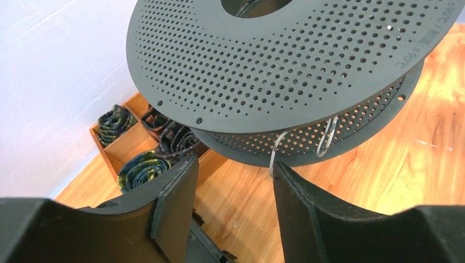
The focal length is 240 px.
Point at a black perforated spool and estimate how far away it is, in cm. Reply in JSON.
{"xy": [257, 76], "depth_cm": 11.5}
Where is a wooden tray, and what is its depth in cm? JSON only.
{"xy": [136, 142], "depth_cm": 47.1}
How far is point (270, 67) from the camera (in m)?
0.115
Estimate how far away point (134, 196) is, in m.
0.083
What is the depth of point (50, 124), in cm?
42.8
